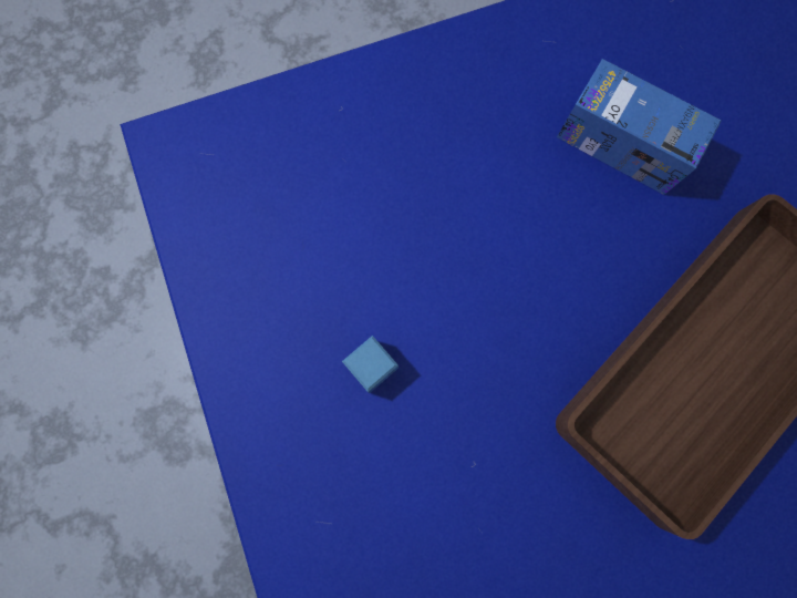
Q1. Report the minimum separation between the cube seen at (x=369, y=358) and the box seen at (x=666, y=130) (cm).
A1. 15.8

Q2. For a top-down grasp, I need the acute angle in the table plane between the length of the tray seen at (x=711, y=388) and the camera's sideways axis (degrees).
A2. 46

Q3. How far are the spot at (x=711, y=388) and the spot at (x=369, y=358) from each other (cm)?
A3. 18.1

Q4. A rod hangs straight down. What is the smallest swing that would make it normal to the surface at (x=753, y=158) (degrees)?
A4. 0

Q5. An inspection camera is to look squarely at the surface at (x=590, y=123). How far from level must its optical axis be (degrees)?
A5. 0

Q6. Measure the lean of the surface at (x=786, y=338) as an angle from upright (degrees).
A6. 90

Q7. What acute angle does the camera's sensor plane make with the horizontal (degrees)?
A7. 11

